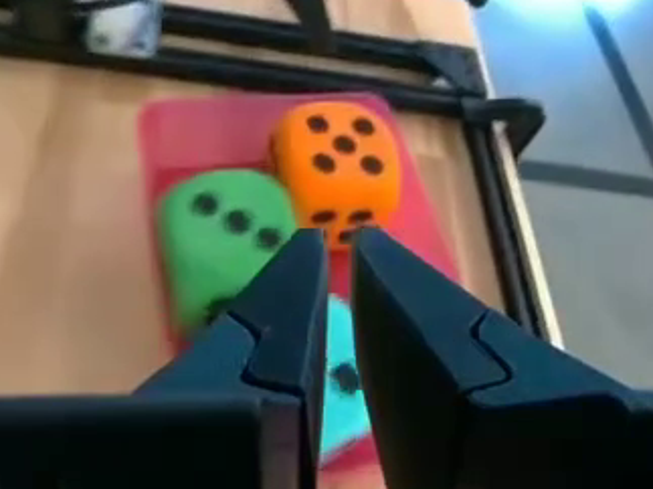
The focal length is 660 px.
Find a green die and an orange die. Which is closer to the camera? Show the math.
Green die: pixel (225, 215), depth ~ 38.8 cm
Orange die: pixel (334, 152), depth ~ 43.2 cm
Comparison: 38.8 < 43.2
Closer: green die
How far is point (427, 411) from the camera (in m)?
0.069
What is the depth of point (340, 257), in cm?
45.4
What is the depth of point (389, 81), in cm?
59.0
